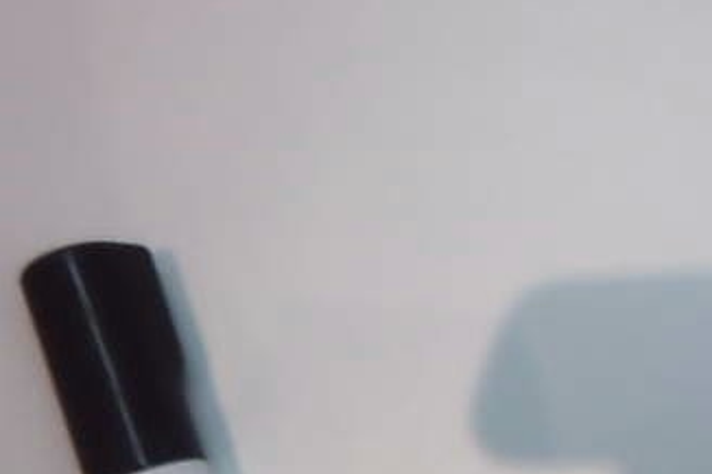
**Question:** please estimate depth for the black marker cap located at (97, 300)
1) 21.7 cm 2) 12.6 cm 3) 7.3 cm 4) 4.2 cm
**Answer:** 2) 12.6 cm

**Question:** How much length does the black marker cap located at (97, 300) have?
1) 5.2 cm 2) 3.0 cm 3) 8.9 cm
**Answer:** 2) 3.0 cm

